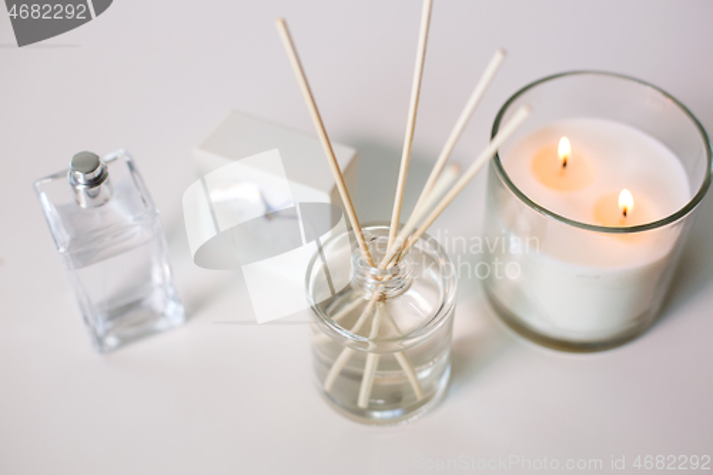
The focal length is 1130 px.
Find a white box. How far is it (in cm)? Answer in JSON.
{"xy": [290, 150], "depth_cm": 55.3}
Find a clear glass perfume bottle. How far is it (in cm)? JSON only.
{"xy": [111, 248], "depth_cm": 52.8}
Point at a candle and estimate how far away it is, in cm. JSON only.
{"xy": [593, 198], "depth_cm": 52.9}
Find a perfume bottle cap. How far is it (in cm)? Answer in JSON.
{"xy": [89, 180], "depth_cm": 49.2}
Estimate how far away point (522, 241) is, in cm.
50.8
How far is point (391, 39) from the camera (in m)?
0.683
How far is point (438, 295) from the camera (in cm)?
50.5
